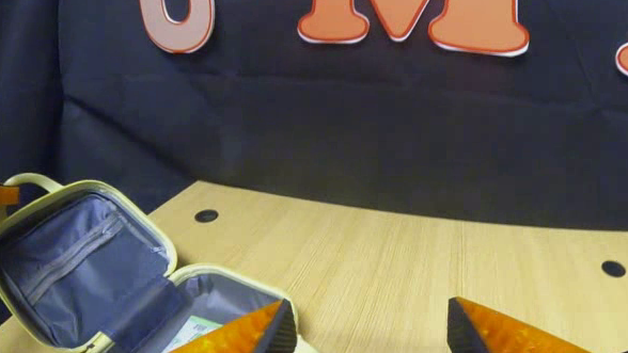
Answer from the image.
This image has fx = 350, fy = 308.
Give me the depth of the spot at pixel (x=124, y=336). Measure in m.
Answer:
About 0.364 m.
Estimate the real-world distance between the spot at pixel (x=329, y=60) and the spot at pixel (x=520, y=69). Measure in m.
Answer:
About 0.318 m.
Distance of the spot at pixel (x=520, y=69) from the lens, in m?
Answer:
About 0.454 m.
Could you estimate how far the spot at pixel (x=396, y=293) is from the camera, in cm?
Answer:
About 51.4 cm.
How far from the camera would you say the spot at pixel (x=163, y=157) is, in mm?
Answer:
About 814 mm.
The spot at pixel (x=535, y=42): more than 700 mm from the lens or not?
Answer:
No.
